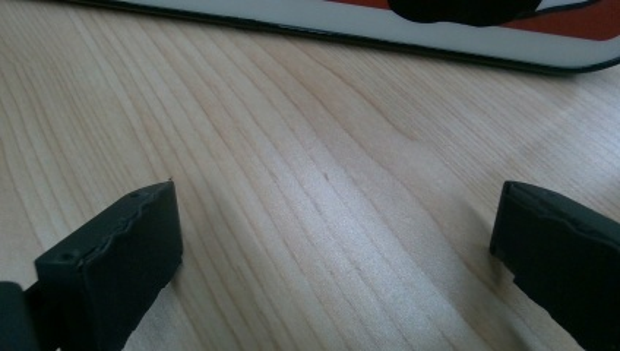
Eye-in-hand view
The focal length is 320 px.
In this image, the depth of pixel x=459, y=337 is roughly 8.4 cm.
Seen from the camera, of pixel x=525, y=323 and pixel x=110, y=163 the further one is pixel x=110, y=163.
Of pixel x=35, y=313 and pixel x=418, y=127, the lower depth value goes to pixel x=35, y=313.
